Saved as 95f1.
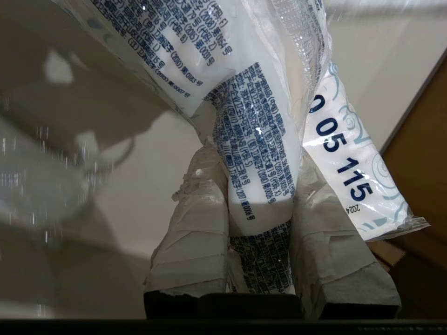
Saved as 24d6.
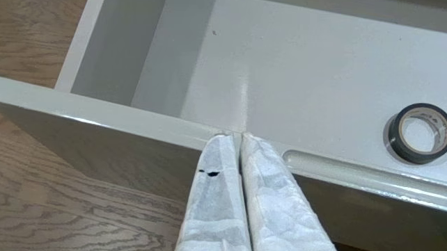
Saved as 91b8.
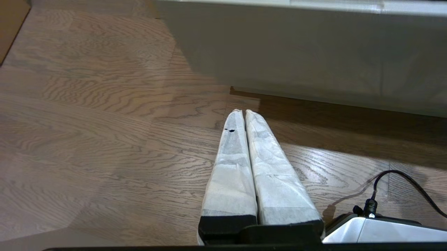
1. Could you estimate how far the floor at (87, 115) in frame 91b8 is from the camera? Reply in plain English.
Along the camera's viewing axis, the floor at (87, 115) in frame 91b8 is 104.5 cm out.
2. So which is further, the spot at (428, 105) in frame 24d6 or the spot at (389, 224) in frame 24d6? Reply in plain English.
Of the pair the spot at (428, 105) in frame 24d6 and the spot at (389, 224) in frame 24d6, the one farther out is the spot at (428, 105) in frame 24d6.
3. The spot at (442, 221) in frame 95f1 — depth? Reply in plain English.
The camera sees the spot at (442, 221) in frame 95f1 at a depth of 25.9 cm.
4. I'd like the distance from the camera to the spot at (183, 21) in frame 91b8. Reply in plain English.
The photo places the spot at (183, 21) in frame 91b8 at a depth of 56.2 cm.
